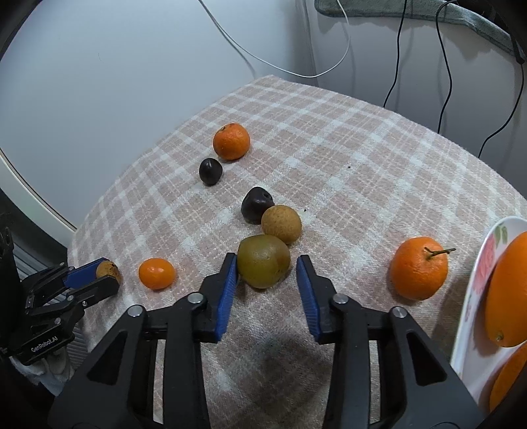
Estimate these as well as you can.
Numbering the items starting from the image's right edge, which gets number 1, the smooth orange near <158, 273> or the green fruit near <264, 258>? the green fruit
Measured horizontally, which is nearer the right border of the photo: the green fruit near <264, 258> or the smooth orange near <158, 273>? the green fruit
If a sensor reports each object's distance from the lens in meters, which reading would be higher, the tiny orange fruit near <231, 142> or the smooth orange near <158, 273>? the tiny orange fruit
